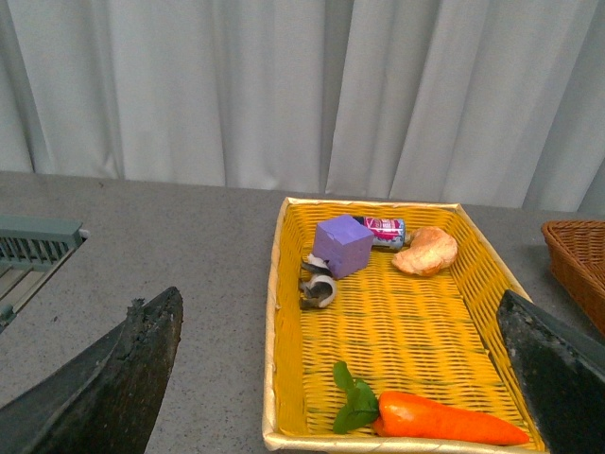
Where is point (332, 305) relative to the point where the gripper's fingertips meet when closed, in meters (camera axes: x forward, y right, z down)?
(0.382, 0.028, 0.075)

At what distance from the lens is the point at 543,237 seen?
0.671m

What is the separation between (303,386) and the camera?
0.377 meters

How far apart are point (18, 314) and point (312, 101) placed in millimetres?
524

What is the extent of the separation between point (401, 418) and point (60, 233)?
556mm

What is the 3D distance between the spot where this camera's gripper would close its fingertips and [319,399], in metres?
0.304

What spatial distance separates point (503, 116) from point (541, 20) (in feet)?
0.491

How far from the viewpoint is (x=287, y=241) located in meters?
0.535

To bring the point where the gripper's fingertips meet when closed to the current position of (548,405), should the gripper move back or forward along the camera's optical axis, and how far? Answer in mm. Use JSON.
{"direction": "back", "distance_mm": 21}

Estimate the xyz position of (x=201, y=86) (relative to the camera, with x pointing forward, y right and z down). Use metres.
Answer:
(0.645, -0.172, -0.251)

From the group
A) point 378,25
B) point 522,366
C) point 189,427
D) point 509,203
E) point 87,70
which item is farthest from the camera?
point 509,203

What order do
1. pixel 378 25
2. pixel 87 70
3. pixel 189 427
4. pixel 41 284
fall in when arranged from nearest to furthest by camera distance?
1. pixel 189 427
2. pixel 41 284
3. pixel 378 25
4. pixel 87 70

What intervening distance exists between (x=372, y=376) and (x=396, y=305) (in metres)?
0.122

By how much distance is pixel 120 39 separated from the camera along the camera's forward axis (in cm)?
60.7

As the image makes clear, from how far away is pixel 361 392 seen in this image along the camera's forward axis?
34.1 centimetres

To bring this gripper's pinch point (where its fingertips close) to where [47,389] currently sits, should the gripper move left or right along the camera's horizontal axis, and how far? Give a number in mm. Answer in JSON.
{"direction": "left", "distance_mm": 54}

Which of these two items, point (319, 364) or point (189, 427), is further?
point (319, 364)

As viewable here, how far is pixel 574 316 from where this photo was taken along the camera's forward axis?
50.1 centimetres

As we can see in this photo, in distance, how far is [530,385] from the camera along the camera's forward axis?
0.086 meters

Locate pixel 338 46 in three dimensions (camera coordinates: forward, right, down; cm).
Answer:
(61.7, 6.1, -30.5)

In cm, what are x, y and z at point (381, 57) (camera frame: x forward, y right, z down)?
(60.7, 12.8, -28.4)

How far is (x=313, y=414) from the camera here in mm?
354

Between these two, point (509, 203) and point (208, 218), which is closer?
point (208, 218)

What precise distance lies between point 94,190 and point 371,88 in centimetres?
54.6

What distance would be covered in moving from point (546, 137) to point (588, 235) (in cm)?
20.5

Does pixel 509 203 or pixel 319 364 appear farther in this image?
pixel 509 203

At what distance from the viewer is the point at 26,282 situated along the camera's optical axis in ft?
1.886
